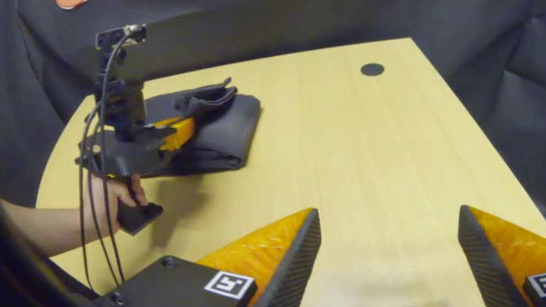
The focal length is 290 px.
<question>I need to know which of the spot at pixel <259, 47> and the spot at pixel <257, 134> is farther from the camera.</question>
<answer>The spot at pixel <259, 47></answer>
<question>I need to know which of the spot at pixel <279, 4> and the spot at pixel <217, 258> is farther from the camera.</question>
<answer>The spot at pixel <279, 4></answer>
<question>I need to know which of the spot at pixel <371, 164> and the spot at pixel <325, 0> is farther from the camera.</question>
<answer>The spot at pixel <325, 0></answer>
<question>So how far away from us is the spot at pixel <321, 51> in this picture?</question>
<answer>Approximately 69.0 centimetres</answer>
<question>Give the 3D distance separating the spot at pixel <325, 0> and the spot at pixel <217, 258>.</question>
<answer>Approximately 68.0 centimetres</answer>
